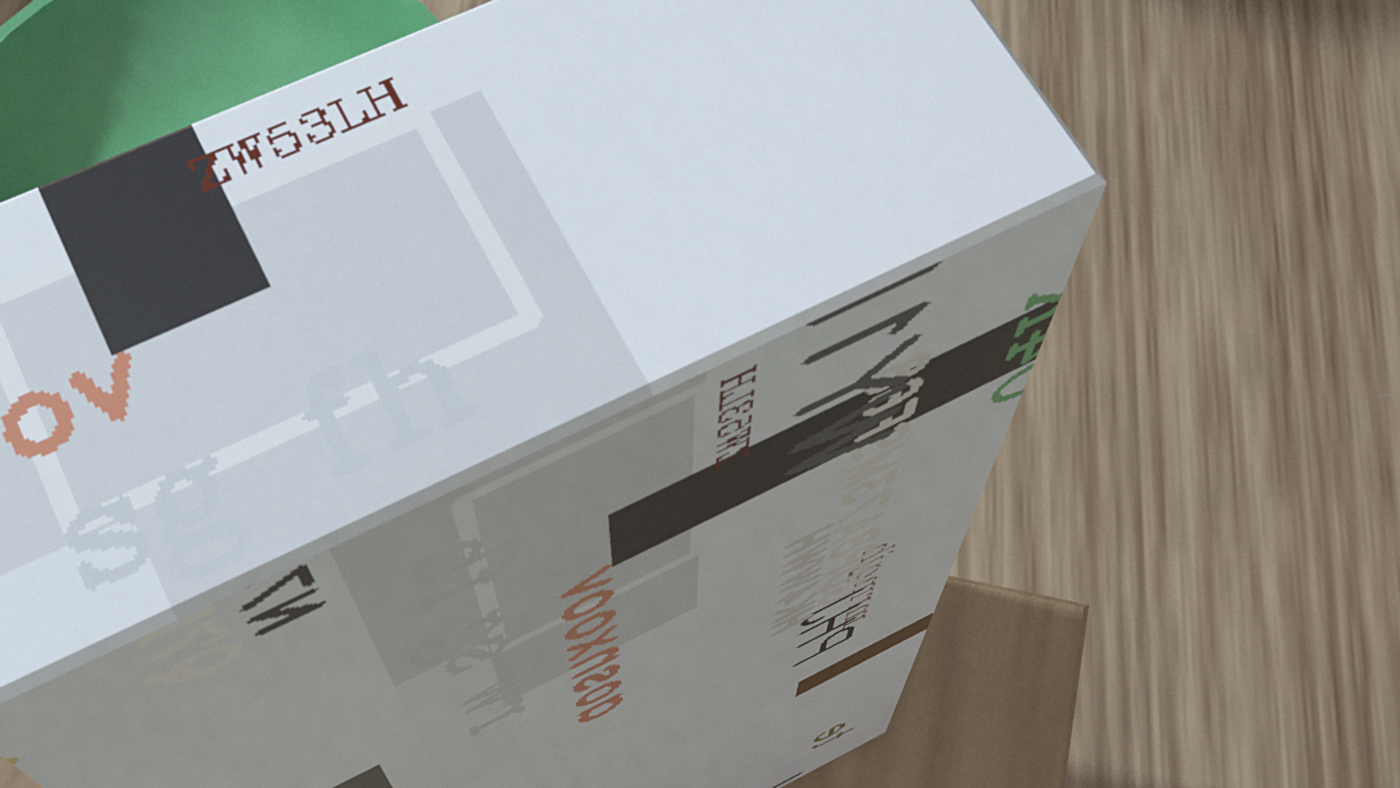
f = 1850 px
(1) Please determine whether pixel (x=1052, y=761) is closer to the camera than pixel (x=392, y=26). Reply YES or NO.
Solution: YES
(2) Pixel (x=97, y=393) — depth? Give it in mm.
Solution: 140
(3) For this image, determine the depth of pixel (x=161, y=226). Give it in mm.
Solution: 146
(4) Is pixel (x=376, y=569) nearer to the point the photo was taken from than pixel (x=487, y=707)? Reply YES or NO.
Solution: YES
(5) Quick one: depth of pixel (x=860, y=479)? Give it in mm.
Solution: 184
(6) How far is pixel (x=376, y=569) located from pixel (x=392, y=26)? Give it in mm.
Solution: 315
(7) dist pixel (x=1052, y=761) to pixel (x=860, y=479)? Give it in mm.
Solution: 137
